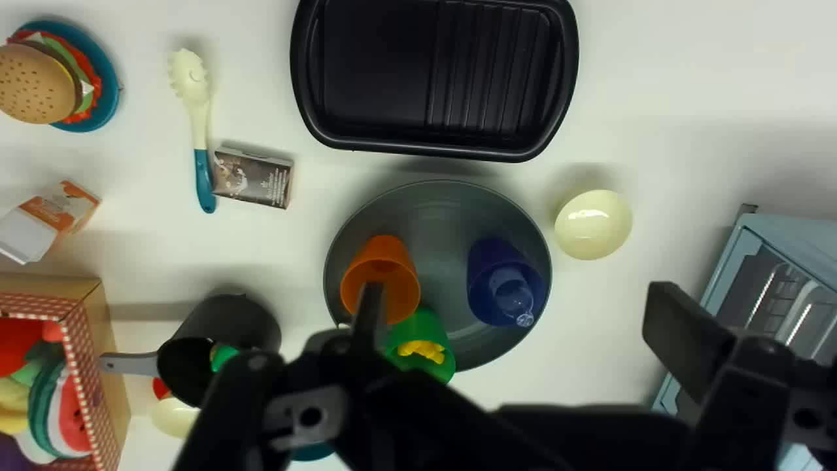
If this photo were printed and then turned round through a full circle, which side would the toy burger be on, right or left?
left
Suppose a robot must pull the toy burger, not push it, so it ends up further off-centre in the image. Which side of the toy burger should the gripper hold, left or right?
left
